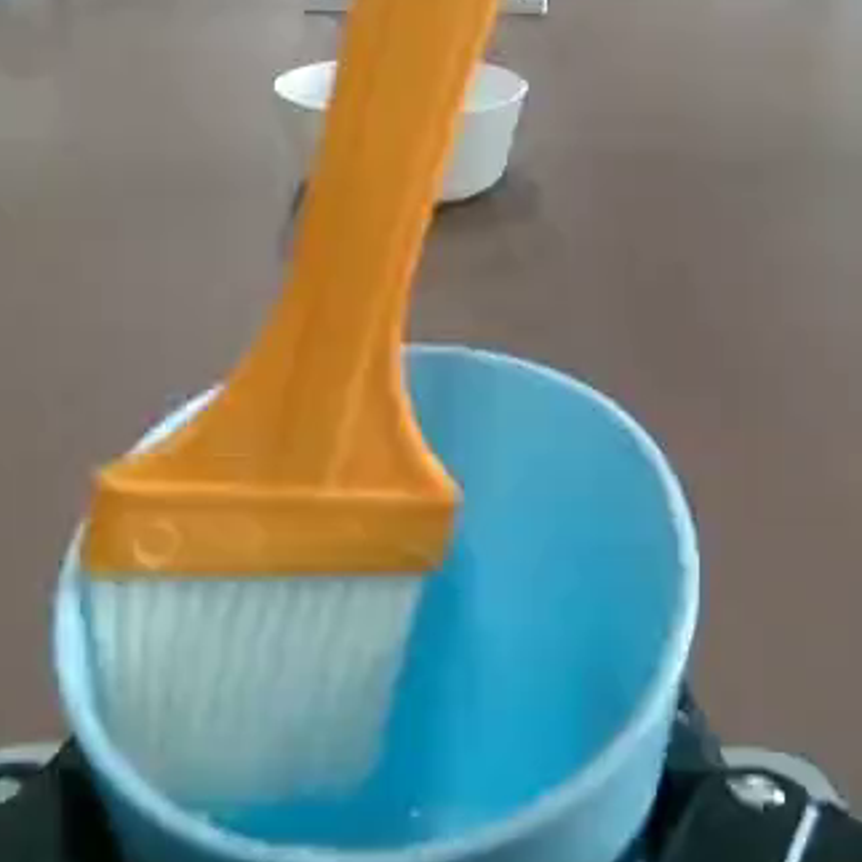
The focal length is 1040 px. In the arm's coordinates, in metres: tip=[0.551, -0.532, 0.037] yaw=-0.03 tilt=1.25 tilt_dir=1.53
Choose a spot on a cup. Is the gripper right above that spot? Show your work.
Cup: pixel (532, 607)
Going straight down, the gripper lands at: (414, 676)
Offset right in the picture ~ 0.016 m
Offset up in the picture ~ -0.006 m, after correcting for the viewing angle (in raw pixels, the point is above the landing spot)
Picture right, in the arm's axes = (cos(yaw), sin(yaw)) = (cos(-0.03), sin(-0.03)) = (1.000, -0.030)
Picture up, in the arm's axes = (-sin(yaw), cos(yaw)) = (0.030, 1.000)
Move = offset right * picture right + offset up * picture up = 0.016 * (1.000, -0.030) + (-0.006) * (0.030, 1.000) = (0.016, -0.006) m
Target = tip + move = (0.551, -0.532) + (0.016, -0.006) = (0.567, -0.538) m
Distance to move = sqrt(0.016**2 + (-0.006)**2) = 0.017 m
Lined up (within 0.02 m)? 0.017 < 0.02, so yes
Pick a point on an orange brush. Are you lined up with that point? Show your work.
Orange brush: pixel (385, 164)
Going straight down, the gripper lands at: (414, 676)
Offset right in the picture ~ 0.000 m
Offset up in the picture ~ -0.020 m, after correcting for the viewing angle (in raw pixels, the point is above the landing spot)
Picture right, in the arm's axes = (cos(yaw), sin(yaw)) = (cos(-0.03), sin(-0.03)) = (1.000, -0.030)
Picture up, in the arm's axes = (-sin(yaw), cos(yaw)) = (0.030, 1.000)
Move = offset right * picture right + offset up * picture up = 0.000 * (1.000, -0.030) + (-0.020) * (0.030, 1.000) = (-0.001, -0.020) m
Target = tip + move = (0.551, -0.532) + (-0.001, -0.020) = (0.550, -0.552) m
Distance to move = sqrt((-0.001)**2 + (-0.020)**2) = 0.02002 m
Lined up (within 0.02 m)? 0.02002 >= 0.02, so no
